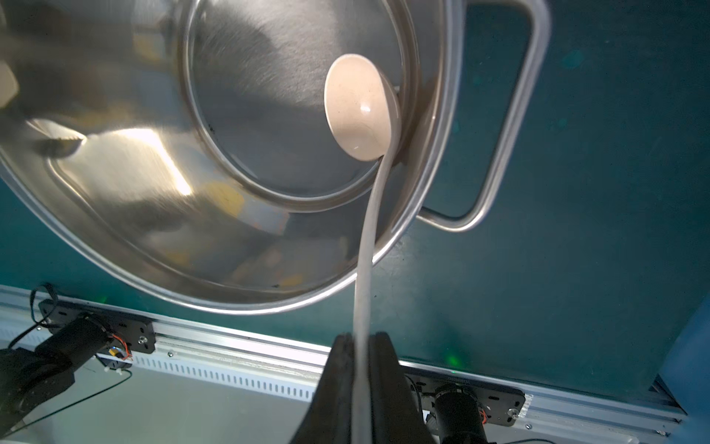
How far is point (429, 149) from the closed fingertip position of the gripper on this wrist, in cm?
8.9

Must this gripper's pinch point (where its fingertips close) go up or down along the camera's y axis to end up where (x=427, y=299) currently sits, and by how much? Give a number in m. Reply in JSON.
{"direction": "down", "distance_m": 0.061}

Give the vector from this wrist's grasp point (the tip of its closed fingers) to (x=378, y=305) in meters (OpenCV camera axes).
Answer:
(0.036, 0.073, 0.264)

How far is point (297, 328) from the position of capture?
39.0 centimetres

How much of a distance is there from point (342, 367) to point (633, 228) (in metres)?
0.390

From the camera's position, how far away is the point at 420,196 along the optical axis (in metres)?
0.125

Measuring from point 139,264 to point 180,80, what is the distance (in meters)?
0.200

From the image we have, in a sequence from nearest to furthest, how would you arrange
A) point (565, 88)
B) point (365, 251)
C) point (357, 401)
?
point (357, 401)
point (365, 251)
point (565, 88)

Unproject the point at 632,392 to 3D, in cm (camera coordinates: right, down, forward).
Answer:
(40.9, 24.5, 36.3)

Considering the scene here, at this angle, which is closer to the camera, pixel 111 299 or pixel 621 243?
pixel 621 243

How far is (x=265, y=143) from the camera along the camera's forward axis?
0.953 ft

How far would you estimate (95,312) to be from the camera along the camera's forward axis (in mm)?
417

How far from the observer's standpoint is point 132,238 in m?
0.184

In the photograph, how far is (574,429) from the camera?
38.7cm

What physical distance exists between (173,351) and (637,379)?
28.52 inches

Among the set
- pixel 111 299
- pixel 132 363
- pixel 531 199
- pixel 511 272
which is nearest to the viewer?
pixel 531 199

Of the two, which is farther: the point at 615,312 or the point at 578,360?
the point at 578,360

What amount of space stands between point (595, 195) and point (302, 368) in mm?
463

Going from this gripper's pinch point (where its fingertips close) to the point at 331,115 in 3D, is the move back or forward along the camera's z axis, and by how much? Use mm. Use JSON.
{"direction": "forward", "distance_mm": 118}

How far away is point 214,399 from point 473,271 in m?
0.510

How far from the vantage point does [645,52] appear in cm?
23.2

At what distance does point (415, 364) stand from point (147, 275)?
0.372m

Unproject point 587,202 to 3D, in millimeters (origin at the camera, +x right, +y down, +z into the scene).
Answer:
(266, -12, 282)

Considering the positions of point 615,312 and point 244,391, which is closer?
point 615,312

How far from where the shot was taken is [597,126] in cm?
25.6

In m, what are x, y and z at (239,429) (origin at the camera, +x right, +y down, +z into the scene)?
(-0.226, 0.396, 0.489)

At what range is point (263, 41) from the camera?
10.11 inches
